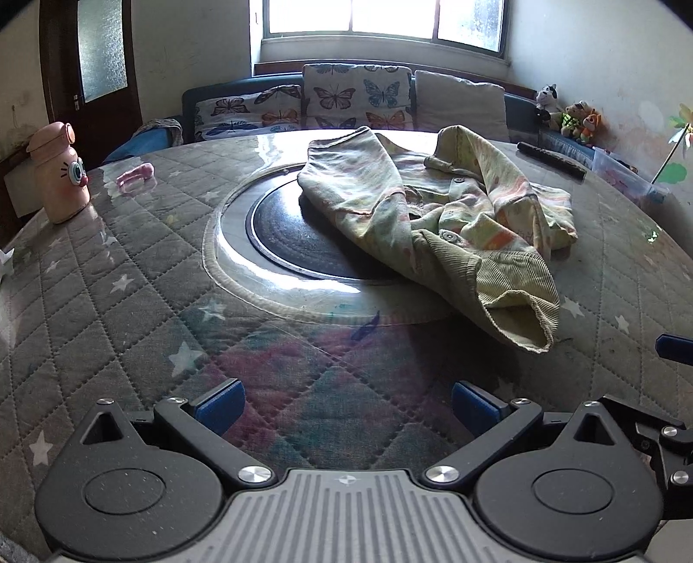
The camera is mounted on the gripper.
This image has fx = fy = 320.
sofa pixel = (360, 100)
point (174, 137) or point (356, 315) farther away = Point (174, 137).
